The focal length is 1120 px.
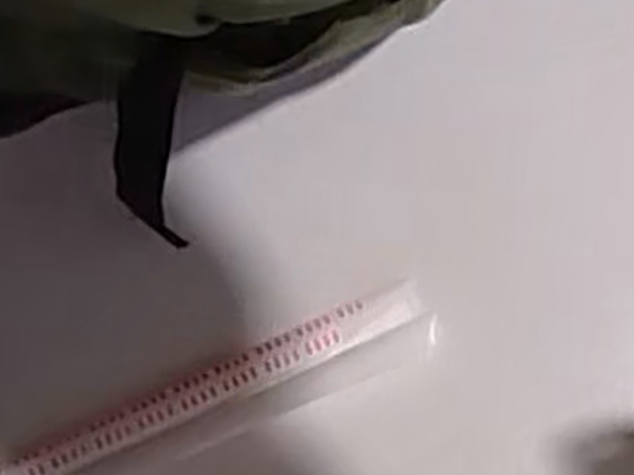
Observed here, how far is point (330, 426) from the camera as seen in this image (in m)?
0.537

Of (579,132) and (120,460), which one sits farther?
(579,132)

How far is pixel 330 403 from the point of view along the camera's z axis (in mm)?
538

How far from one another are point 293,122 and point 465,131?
0.306ft

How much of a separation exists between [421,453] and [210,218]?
0.515 ft

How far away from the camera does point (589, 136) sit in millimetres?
614

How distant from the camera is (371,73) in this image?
0.612 meters

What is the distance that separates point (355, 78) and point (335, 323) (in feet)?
0.456

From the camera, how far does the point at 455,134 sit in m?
0.609

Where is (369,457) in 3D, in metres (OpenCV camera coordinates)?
(0.025, 0.106, 0.535)

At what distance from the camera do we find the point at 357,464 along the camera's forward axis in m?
0.534

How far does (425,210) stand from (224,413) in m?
0.149

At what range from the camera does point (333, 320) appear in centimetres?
55.0

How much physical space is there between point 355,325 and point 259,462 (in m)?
0.082

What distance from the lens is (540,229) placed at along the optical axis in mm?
585

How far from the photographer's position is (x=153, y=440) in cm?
52.1

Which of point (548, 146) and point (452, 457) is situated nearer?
point (452, 457)

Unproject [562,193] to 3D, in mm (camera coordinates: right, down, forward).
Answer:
(128, -22, 596)

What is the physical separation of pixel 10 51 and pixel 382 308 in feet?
0.700

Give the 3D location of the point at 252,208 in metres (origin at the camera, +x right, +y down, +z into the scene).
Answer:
(-0.033, -0.014, 0.572)
